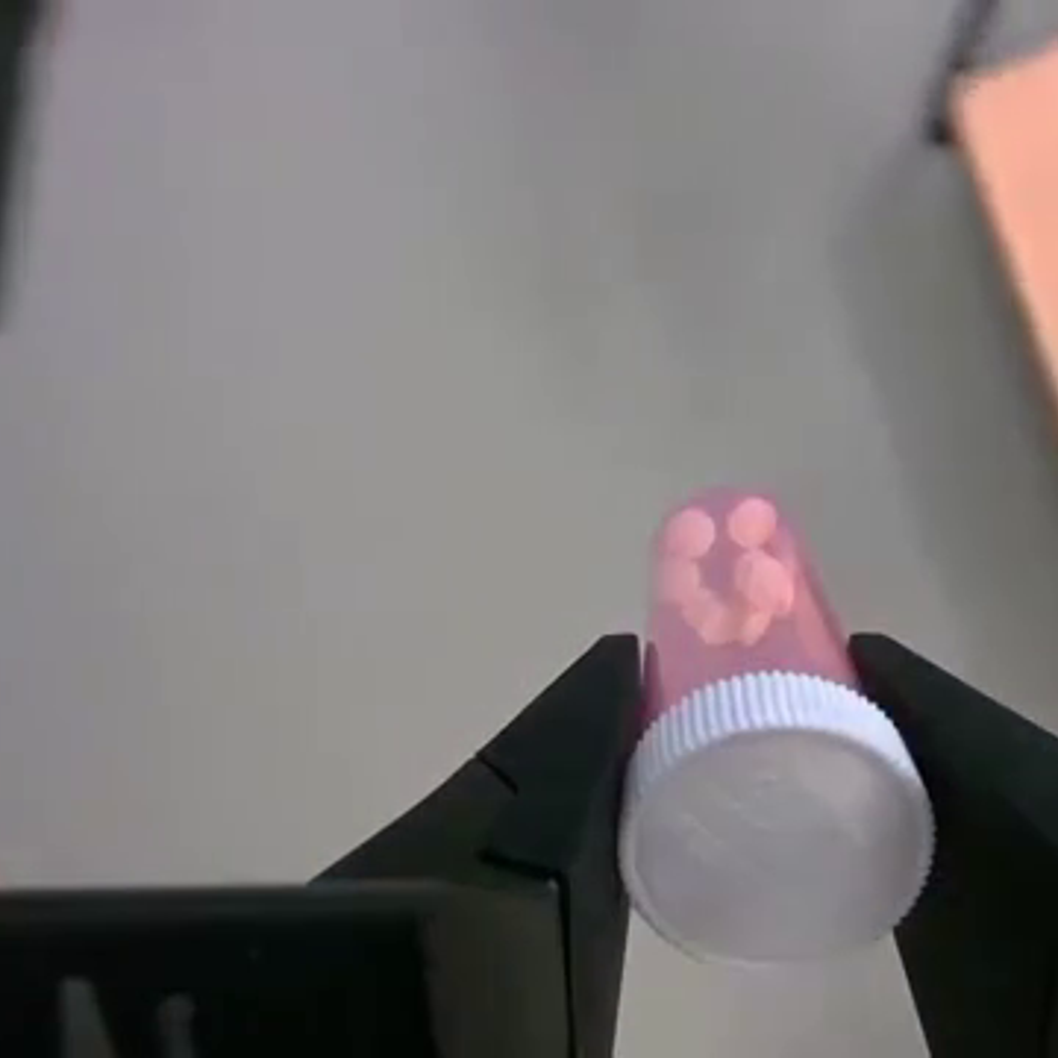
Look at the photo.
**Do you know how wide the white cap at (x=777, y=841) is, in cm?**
2.5 cm, roughly.

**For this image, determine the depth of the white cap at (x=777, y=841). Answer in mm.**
Depth: 77 mm.

